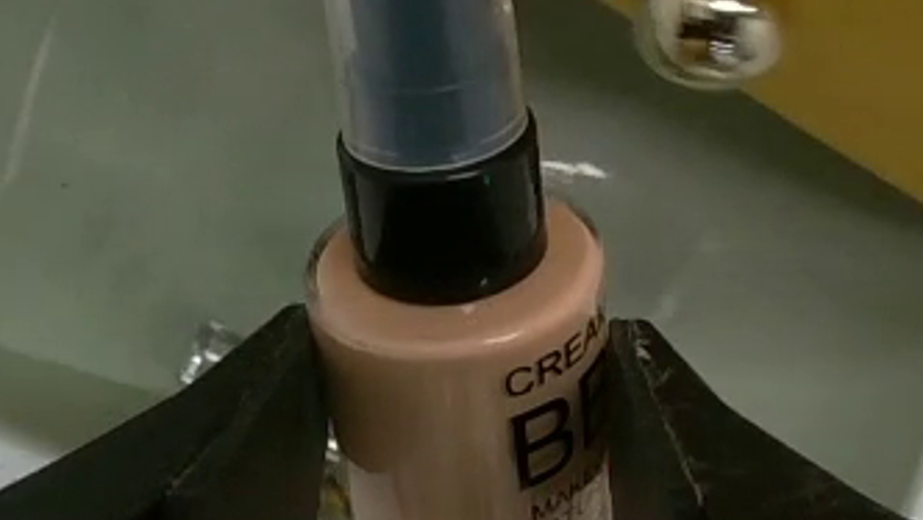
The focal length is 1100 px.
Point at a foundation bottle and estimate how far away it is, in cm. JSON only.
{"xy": [451, 282], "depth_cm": 12.2}
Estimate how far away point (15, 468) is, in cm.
25.4
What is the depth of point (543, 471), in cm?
13.2
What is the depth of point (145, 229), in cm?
24.5
